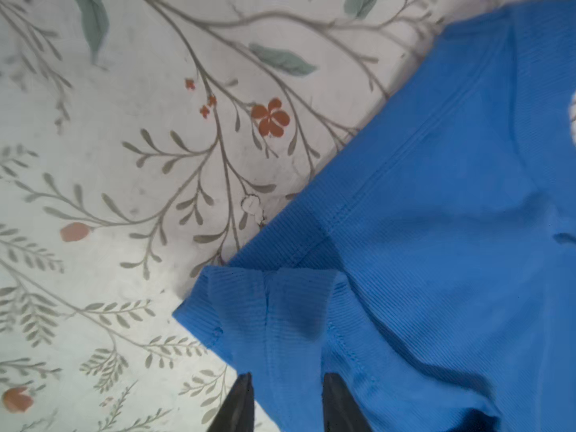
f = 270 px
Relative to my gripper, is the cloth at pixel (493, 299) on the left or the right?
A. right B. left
A. right
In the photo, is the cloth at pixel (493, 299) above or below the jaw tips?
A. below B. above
B. above
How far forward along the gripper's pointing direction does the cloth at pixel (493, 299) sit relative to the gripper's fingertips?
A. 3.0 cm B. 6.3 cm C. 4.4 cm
B. 6.3 cm
